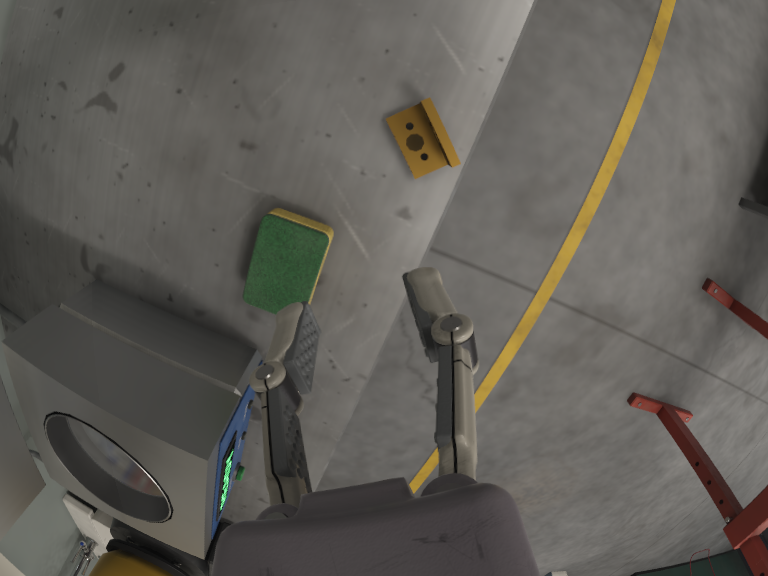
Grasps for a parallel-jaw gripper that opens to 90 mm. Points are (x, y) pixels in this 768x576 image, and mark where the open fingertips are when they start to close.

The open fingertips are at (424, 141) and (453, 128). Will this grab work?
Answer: Yes

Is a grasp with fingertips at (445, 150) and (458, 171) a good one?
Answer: No

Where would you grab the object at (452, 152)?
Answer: [[421, 139], [453, 125]]

